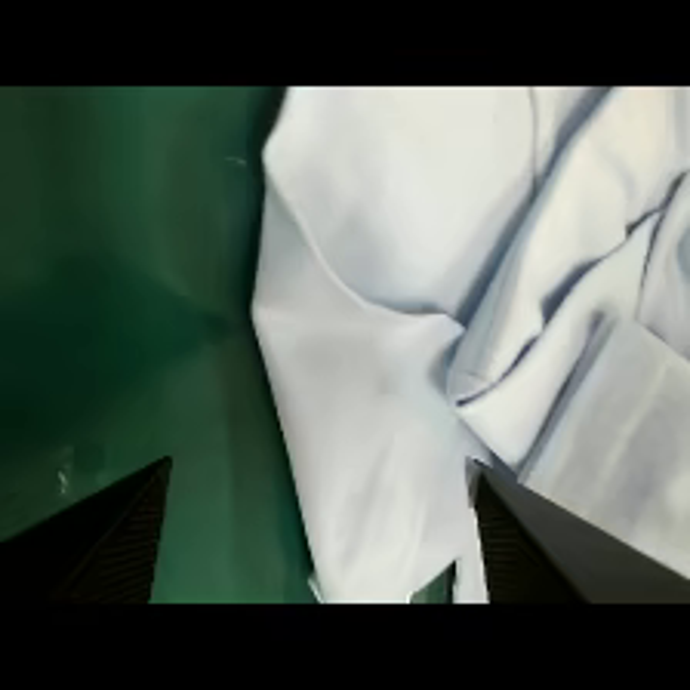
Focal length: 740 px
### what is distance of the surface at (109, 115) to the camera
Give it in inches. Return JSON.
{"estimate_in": 6.5}

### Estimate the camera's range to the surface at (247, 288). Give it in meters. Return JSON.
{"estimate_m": 0.198}

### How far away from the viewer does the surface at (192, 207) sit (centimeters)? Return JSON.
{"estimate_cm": 18.3}

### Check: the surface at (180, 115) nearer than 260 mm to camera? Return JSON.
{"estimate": true}

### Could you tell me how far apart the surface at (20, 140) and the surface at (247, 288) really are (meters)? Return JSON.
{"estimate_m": 0.067}

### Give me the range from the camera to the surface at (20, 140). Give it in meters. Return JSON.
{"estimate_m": 0.156}

